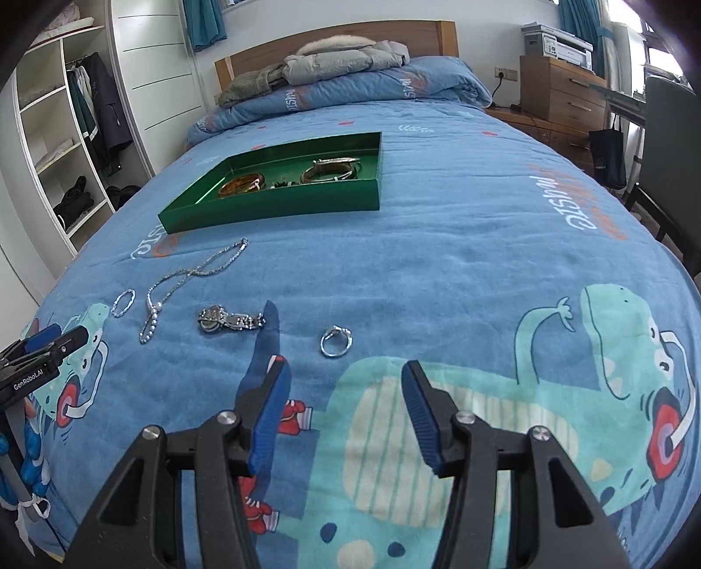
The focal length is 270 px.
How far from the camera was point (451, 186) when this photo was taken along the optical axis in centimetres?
28.3

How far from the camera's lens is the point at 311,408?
0.14 m

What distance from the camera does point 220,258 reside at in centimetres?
24.4

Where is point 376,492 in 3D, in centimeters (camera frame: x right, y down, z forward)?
(1.4, 9.6, 10.5)

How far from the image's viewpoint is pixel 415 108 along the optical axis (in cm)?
75.1

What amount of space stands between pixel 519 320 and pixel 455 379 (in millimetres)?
62

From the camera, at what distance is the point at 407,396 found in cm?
10.6

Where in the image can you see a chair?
[670, 153]

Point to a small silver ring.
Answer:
[335,342]

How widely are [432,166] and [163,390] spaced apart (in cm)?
40.4

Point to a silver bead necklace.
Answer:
(193, 276)

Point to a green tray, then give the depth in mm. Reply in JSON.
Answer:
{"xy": [272, 206], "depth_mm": 274}

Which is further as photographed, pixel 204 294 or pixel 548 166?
pixel 548 166

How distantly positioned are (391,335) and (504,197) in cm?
22.6

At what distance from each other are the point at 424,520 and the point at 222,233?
317 mm

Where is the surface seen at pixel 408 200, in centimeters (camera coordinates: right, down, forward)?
(6.6, -10.0, 26.9)

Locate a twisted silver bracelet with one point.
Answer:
(123, 303)

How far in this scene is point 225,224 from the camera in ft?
0.97

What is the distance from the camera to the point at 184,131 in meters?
1.32

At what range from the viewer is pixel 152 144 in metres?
1.08

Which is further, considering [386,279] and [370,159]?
[370,159]

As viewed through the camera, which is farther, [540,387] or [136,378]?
[136,378]

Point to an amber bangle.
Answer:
[241,184]
